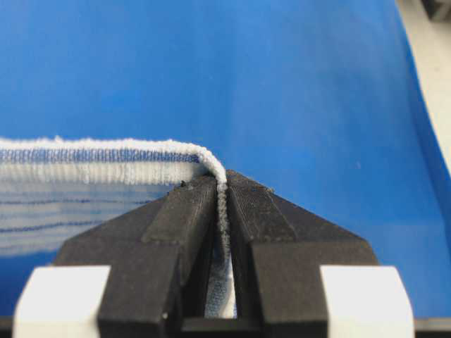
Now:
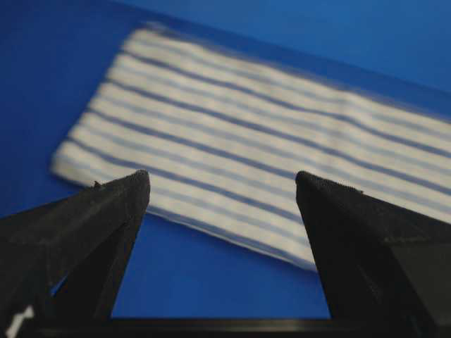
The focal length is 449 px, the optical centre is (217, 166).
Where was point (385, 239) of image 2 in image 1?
on the gripper
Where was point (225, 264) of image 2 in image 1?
out of view
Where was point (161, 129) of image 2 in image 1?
out of view
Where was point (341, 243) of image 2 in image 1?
on the gripper
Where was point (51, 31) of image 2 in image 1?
out of view
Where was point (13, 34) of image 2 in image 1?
out of view
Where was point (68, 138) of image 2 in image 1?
out of view
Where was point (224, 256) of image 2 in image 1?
out of view
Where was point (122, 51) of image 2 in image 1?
out of view
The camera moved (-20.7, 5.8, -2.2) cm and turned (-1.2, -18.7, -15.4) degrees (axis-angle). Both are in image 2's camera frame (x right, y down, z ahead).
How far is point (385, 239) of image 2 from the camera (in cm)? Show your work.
Same point in image 1: it moves with the camera, so can't triangulate
Depth: about 9.5 cm
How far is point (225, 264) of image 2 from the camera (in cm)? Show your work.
Same point in image 1: out of view, so can't triangulate
Depth: about 27.7 cm
